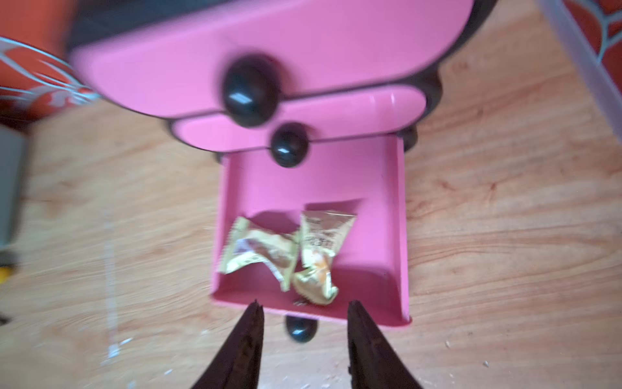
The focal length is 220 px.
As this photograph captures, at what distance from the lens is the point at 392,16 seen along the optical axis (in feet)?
0.271

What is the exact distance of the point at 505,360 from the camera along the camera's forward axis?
0.173 meters

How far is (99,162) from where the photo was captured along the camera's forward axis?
1.136ft

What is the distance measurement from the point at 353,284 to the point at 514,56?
10.68 inches

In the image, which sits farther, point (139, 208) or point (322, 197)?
point (139, 208)

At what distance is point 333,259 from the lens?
8.44 inches

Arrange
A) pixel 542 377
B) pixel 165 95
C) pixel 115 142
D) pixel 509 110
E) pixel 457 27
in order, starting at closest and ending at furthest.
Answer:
1. pixel 457 27
2. pixel 165 95
3. pixel 542 377
4. pixel 509 110
5. pixel 115 142

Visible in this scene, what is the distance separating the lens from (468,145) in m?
0.215

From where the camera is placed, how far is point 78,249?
315 mm

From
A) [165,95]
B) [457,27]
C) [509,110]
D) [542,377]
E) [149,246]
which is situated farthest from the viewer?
[149,246]

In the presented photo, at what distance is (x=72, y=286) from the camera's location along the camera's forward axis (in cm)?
30.3

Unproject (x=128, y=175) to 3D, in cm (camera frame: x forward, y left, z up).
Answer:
(32.4, 26.2, 2.0)

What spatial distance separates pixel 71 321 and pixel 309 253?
347 millimetres

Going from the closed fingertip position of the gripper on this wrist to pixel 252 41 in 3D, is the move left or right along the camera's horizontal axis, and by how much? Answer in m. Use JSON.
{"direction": "left", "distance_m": 0.023}

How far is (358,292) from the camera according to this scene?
203 mm

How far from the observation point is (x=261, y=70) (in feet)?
0.313

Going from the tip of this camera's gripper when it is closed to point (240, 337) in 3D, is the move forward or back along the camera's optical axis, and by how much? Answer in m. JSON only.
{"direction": "back", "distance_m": 0.023}

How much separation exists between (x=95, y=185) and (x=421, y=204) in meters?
0.457

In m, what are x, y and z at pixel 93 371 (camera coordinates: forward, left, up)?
(0.264, 0.256, -0.206)

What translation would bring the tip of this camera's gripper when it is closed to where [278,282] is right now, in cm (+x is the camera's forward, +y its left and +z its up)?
(12.4, 2.7, -3.6)

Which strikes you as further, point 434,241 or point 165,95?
point 434,241

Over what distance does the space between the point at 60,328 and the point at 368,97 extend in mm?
457

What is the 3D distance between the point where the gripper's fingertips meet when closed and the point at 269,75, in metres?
0.100

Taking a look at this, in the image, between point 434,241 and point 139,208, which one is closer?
point 434,241

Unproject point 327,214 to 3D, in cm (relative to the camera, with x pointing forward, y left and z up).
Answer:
(21.2, -2.2, -2.2)

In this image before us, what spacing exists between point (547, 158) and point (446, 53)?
18.5 centimetres

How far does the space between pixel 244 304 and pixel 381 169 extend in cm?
17.3
